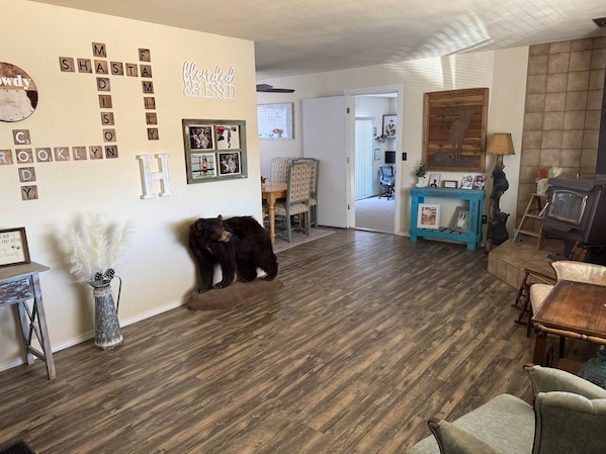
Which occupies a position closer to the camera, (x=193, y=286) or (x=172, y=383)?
(x=172, y=383)

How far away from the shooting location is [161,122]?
3.58 metres

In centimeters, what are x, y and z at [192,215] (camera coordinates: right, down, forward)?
(-100, -10, 394)

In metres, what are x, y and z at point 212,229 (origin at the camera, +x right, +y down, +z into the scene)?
(-0.78, 0.02, 3.76)

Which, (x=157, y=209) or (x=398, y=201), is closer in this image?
(x=157, y=209)

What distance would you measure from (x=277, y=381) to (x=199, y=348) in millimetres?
749

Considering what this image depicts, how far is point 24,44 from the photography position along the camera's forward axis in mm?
2793

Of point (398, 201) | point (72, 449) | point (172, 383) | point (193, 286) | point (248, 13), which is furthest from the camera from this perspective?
point (398, 201)

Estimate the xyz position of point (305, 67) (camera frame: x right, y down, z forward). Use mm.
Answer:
(29, -2209, 5956)

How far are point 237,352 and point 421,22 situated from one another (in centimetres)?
302

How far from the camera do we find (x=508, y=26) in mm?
3834

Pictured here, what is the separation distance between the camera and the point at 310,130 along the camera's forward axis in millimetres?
6755

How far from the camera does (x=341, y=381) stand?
2.63 metres

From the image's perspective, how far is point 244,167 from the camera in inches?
170

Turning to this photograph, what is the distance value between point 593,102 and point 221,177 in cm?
390

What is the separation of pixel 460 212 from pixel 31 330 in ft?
15.8

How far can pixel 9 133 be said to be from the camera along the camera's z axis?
9.09ft

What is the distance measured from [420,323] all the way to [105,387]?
2280 millimetres

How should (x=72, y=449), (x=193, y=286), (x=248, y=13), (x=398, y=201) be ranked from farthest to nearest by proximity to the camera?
(x=398, y=201), (x=193, y=286), (x=248, y=13), (x=72, y=449)

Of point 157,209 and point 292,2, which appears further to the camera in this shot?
point 157,209

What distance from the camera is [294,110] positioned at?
693cm

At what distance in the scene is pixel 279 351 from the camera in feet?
9.93

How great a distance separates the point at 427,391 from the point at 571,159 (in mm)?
3513
